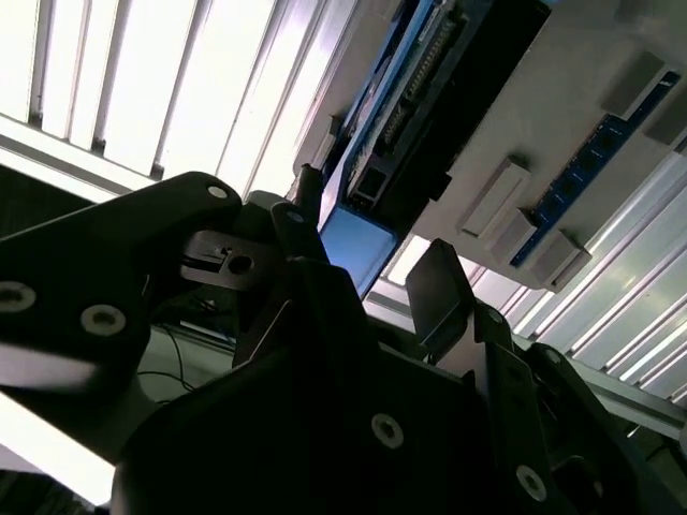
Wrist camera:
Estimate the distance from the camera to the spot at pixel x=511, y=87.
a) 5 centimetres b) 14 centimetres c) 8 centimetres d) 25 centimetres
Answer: d
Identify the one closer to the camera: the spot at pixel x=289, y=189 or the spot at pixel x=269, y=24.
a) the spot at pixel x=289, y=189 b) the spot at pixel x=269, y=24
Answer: b
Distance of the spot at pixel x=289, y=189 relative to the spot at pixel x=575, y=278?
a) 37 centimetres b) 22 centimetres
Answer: b
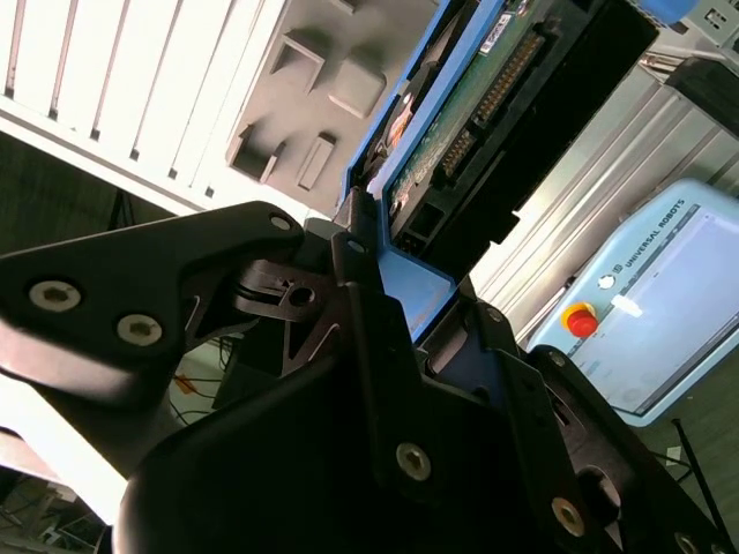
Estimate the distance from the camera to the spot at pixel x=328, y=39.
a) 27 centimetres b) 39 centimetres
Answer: b
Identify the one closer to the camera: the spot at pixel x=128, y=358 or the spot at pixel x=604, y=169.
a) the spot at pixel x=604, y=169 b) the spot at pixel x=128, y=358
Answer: b
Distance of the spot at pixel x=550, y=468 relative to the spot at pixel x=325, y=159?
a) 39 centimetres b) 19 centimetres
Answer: a
